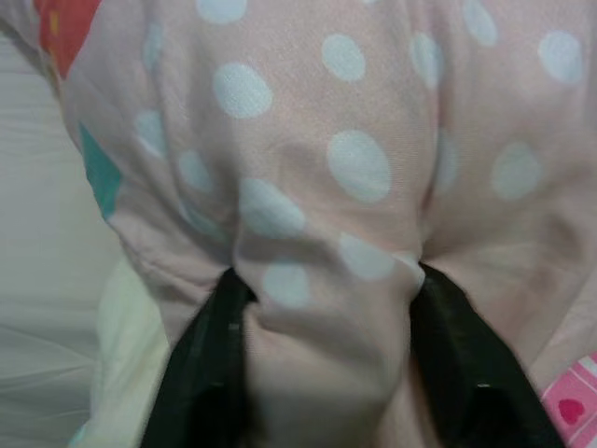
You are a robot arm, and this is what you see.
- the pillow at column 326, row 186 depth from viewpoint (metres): 0.072
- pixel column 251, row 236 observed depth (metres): 0.076
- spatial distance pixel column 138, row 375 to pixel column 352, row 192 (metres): 0.104
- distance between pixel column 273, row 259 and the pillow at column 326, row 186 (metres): 0.018
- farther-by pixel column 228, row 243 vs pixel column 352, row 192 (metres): 0.021
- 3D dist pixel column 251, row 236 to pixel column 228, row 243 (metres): 0.020
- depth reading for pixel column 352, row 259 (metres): 0.070
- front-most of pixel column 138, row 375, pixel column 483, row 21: pixel column 483, row 21
